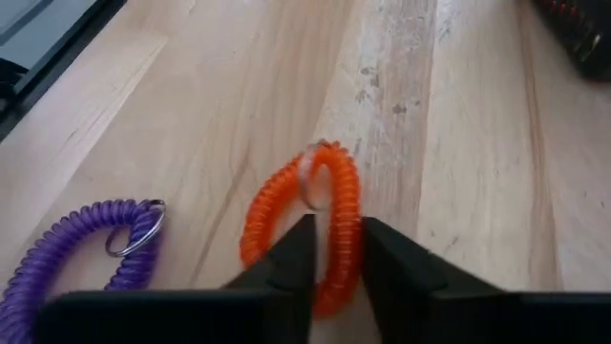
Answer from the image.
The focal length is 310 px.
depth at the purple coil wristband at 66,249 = 85 millimetres
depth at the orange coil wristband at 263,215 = 92 millimetres
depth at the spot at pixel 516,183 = 106 millimetres
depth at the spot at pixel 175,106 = 116 millimetres
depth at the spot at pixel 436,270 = 65 millimetres
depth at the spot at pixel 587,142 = 113 millimetres
